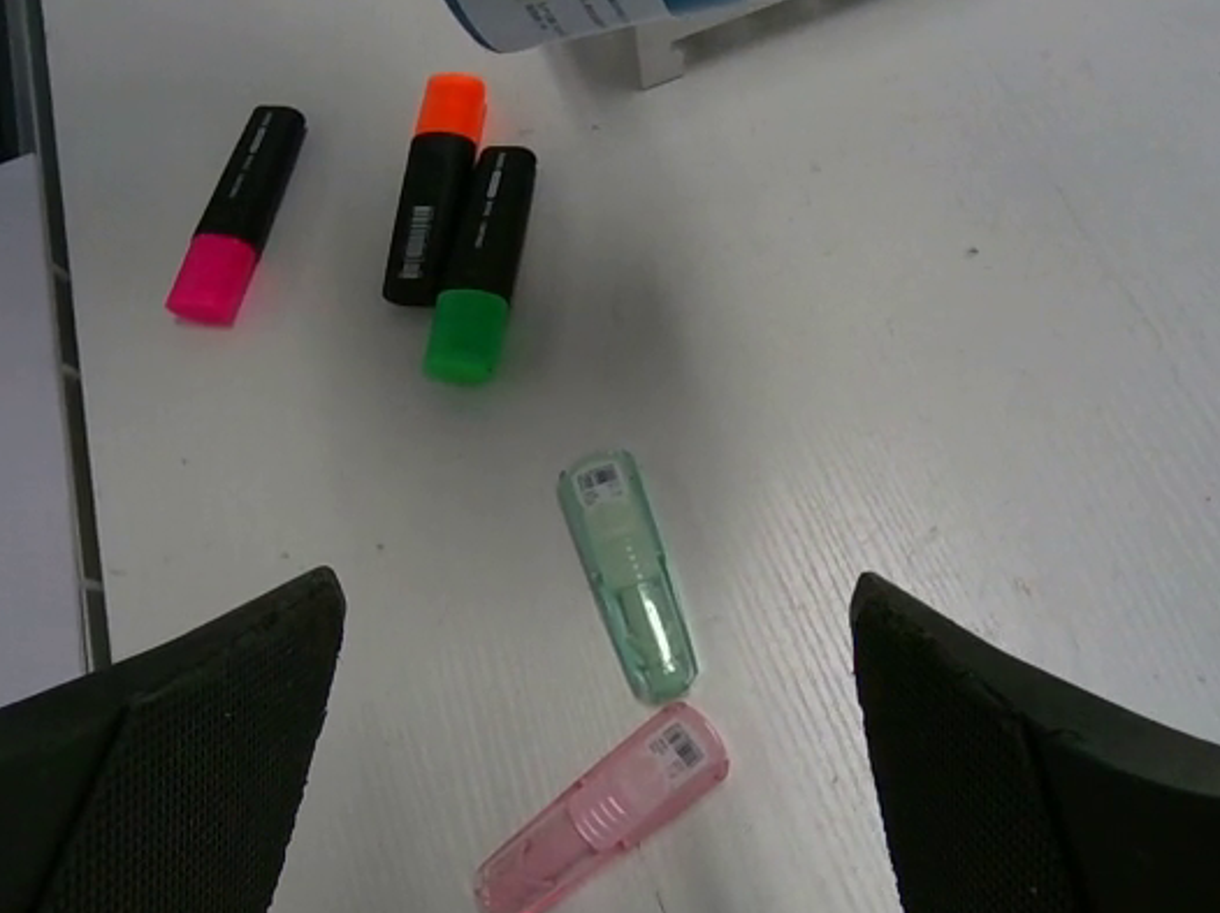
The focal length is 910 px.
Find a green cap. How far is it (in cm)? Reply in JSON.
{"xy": [469, 330], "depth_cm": 33.0}
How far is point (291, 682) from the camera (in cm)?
12.8
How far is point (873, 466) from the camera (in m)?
0.309
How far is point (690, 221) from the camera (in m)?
0.355
